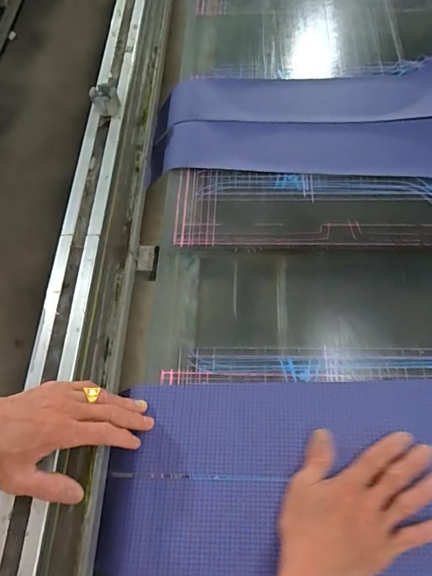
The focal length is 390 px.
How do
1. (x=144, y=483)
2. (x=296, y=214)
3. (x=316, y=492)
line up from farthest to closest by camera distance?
1. (x=296, y=214)
2. (x=144, y=483)
3. (x=316, y=492)

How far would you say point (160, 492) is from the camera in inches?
15.50

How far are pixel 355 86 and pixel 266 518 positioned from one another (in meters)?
0.60

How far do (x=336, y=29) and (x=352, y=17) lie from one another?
39mm

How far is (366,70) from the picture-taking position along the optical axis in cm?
61.7

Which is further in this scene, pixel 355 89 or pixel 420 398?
pixel 355 89

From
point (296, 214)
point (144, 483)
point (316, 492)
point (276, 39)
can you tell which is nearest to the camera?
point (316, 492)

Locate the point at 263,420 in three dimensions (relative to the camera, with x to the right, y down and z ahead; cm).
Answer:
(5.1, 14.0, 41.5)

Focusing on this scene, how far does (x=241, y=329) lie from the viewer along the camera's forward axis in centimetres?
47.1

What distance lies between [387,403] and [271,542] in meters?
0.18

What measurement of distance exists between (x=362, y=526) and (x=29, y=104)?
1.81 metres

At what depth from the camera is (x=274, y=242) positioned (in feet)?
1.65

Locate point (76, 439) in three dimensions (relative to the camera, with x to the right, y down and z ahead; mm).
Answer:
(-124, 136, 360)

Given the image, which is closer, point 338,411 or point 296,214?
point 338,411

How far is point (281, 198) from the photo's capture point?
0.53 m

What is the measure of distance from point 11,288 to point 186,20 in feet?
3.24

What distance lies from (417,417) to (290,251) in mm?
236

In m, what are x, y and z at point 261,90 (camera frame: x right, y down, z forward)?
(0.070, -0.302, 0.600)

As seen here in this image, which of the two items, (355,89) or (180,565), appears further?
(355,89)

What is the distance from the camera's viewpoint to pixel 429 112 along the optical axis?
1.825 feet

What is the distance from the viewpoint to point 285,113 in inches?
22.67

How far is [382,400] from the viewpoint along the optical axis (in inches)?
16.16

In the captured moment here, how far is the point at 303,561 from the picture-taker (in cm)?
32.3
